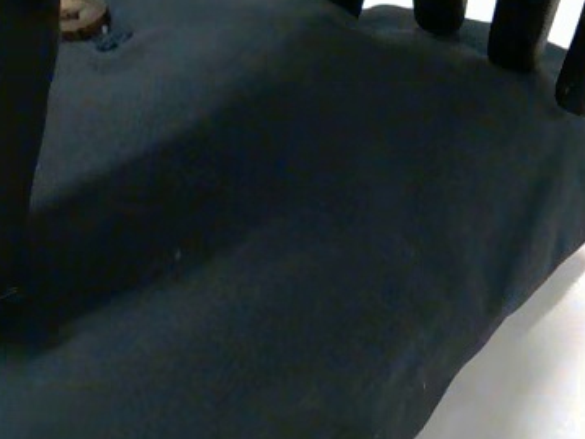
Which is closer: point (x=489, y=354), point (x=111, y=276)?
Point (x=111, y=276)
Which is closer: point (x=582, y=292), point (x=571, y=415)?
Point (x=571, y=415)
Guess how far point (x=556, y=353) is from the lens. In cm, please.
Approx. 19.0cm
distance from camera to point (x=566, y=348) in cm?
Approx. 19.2cm
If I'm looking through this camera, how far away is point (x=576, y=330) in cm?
Approx. 19.8cm
